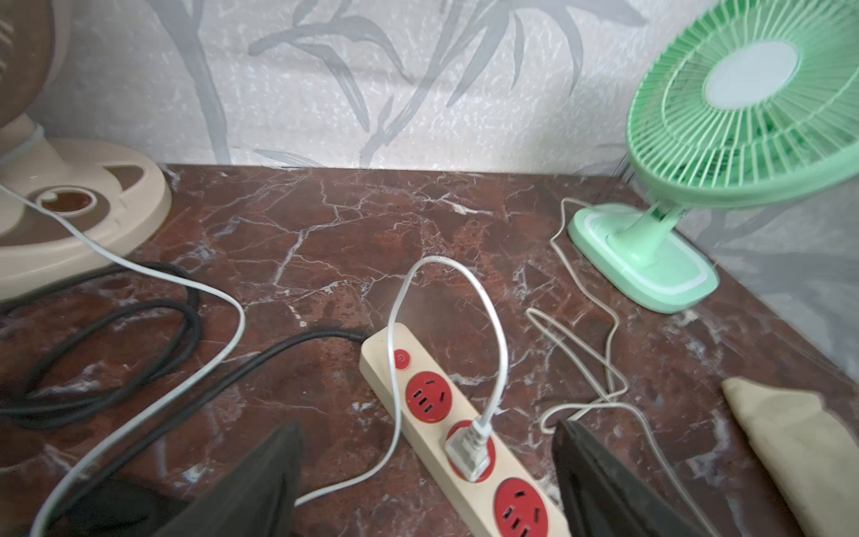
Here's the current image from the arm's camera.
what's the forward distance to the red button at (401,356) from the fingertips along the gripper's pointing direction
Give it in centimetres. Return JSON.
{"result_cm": 12.9}
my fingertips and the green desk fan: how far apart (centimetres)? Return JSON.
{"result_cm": 39.3}
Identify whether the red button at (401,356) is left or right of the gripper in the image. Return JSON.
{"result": "left"}
